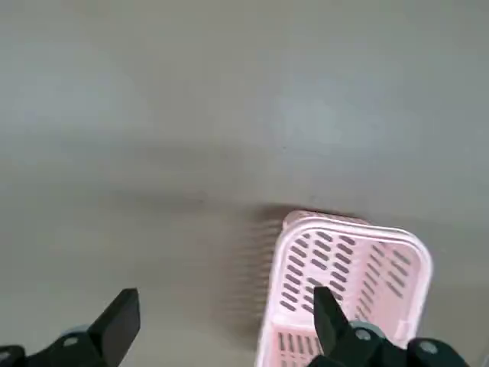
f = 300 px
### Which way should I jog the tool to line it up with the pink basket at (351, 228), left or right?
right

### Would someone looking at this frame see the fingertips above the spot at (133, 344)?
yes

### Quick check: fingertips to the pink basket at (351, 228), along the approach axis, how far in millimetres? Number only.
215

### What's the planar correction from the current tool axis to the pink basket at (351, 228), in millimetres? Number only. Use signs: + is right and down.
(141, 25)

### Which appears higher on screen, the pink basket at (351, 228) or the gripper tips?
the pink basket at (351, 228)

